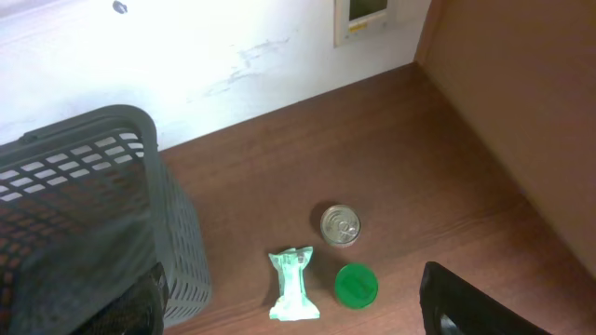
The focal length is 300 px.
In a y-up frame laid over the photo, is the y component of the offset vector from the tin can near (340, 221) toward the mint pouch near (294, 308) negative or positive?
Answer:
Negative
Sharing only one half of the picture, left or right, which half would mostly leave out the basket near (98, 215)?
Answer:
Right
